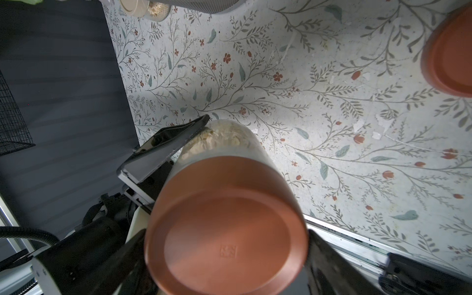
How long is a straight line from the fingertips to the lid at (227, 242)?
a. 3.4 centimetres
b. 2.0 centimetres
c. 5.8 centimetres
b
